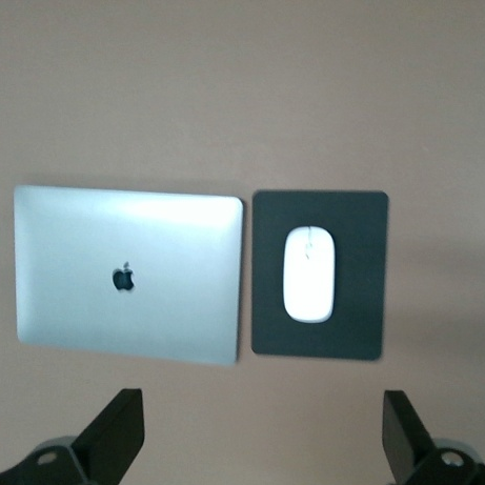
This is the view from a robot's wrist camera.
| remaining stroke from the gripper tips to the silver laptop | 357 millimeters |
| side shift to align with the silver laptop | left by 196 millimeters |
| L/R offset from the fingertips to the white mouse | right by 35 millimeters |
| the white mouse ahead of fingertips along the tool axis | 329 millimeters |
